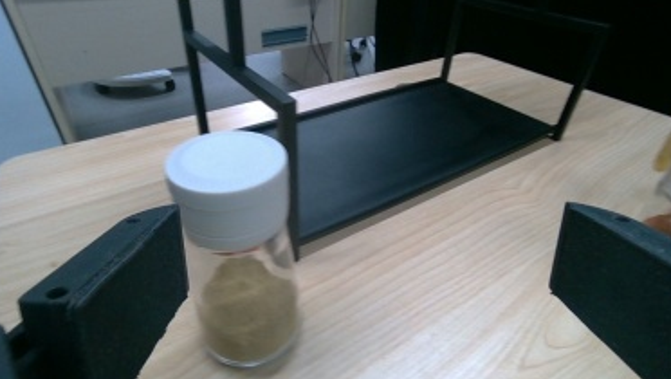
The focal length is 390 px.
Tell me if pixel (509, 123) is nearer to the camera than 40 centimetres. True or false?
false
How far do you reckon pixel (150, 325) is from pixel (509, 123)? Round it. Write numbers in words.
fifty-four centimetres
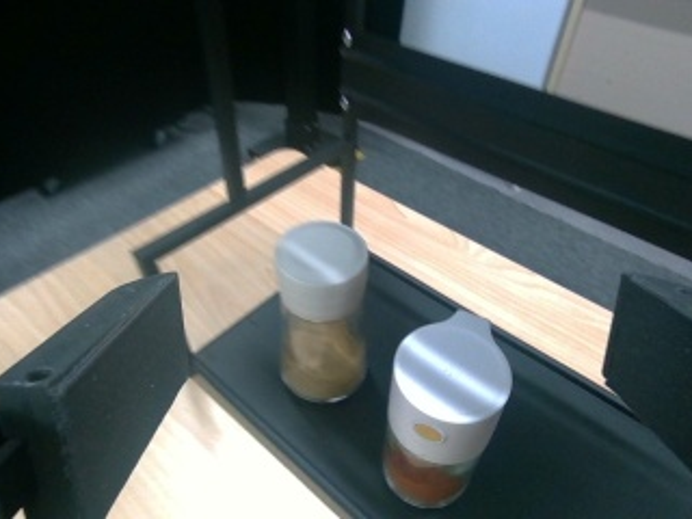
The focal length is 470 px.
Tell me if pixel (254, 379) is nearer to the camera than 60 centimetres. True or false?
true
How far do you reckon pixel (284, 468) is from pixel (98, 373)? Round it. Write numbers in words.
thirty-one centimetres
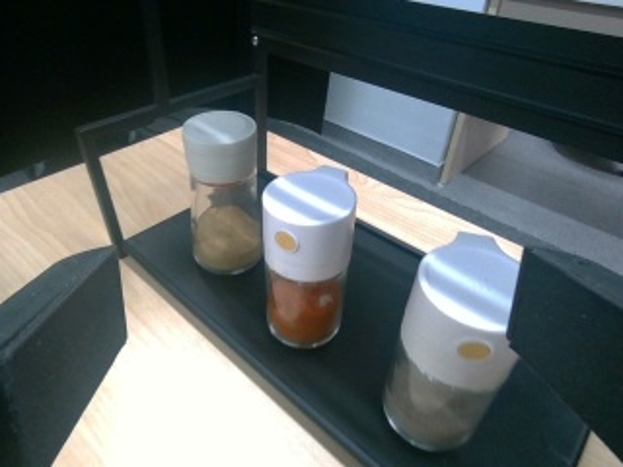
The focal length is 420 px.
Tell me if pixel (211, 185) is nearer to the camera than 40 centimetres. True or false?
true
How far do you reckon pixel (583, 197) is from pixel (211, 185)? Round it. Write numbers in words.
one hundred eighty-six centimetres
